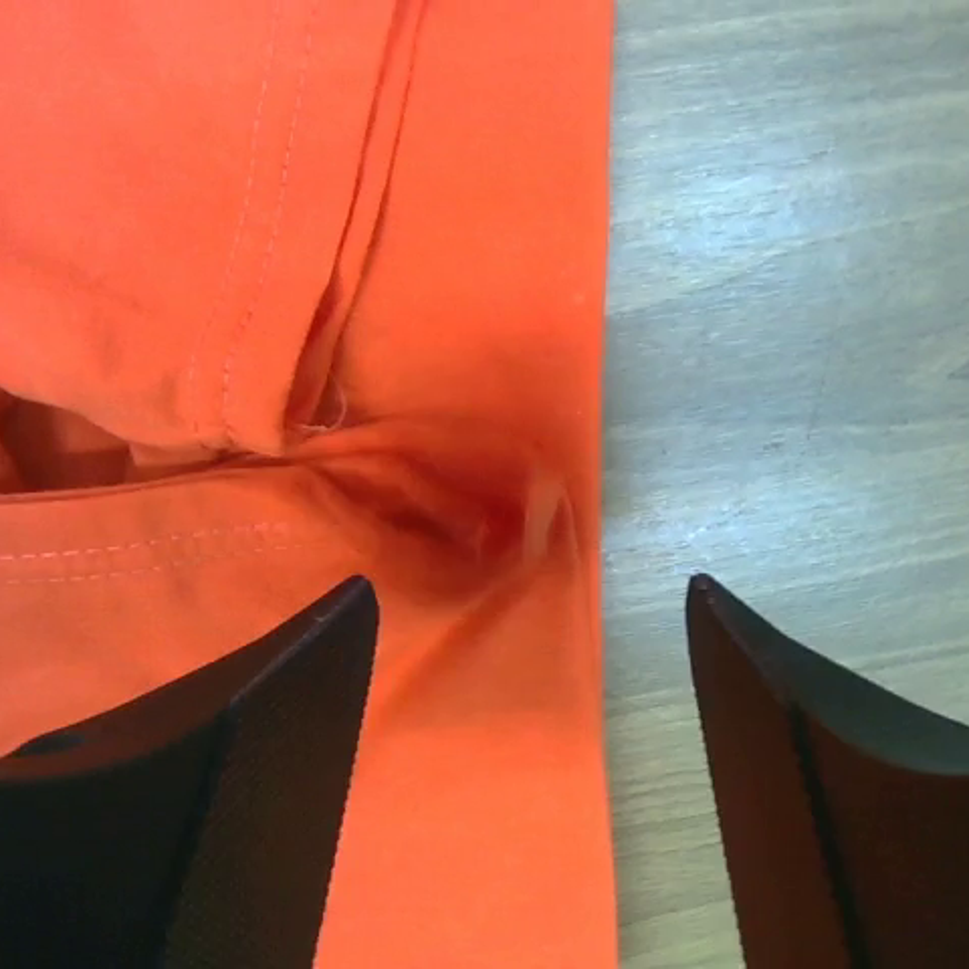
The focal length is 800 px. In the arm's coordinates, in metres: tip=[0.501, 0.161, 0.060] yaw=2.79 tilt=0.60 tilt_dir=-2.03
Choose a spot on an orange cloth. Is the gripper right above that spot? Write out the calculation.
Orange cloth: at (255, 263)
Going straight down, the gripper lands at: (522, 549)
Error right in the picture ≈ -0.049 m
Error up in the picture ≈ 0.061 m
Picture right, in the arm's axes = (cos(yaw), sin(yaw)) = (cos(2.79), sin(2.79)) = (-0.939, 0.344)
Picture up, in the arm's axes = (-sin(yaw), cos(yaw)) = (-0.344, -0.939)
Move = error right × picture right + error up × picture up = -0.049 × (-0.939, 0.344) + 0.061 × (-0.344, -0.939) = (0.025, -0.074) m
Goal = tip + move = (0.501, 0.161) + (0.025, -0.074) = (0.526, 0.087) m
Distance to move = √(0.025² + (-0.074)²) = 0.078 m
Lined up (within 0.02 m)? 0.078 ≥ 0.02, so no
